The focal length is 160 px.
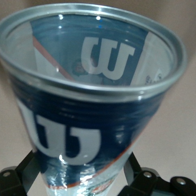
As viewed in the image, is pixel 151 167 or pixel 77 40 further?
pixel 151 167

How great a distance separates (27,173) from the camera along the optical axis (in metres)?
0.120

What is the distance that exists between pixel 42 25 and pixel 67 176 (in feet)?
0.342

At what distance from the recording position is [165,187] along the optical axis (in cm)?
10.3

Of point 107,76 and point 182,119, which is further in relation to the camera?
point 182,119

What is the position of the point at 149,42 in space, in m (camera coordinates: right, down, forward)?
(0.035, -0.038, 0.109)

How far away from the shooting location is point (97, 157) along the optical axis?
11.1cm

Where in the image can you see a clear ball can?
(82, 122)

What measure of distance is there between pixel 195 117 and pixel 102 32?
13.9 cm

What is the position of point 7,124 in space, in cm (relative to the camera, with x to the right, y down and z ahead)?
(-9.7, 2.9, 16.6)

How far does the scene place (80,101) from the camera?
0.093m

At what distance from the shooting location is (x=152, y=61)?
0.373 feet

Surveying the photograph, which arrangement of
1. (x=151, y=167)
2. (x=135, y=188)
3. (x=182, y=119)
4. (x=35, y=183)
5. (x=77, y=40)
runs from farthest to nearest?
(x=35, y=183) → (x=151, y=167) → (x=182, y=119) → (x=77, y=40) → (x=135, y=188)

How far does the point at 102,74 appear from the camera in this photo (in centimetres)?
12.5

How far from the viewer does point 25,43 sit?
97 mm

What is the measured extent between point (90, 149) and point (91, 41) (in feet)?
0.242

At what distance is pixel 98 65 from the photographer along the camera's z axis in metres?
0.120

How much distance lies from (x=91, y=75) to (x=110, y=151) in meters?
0.060
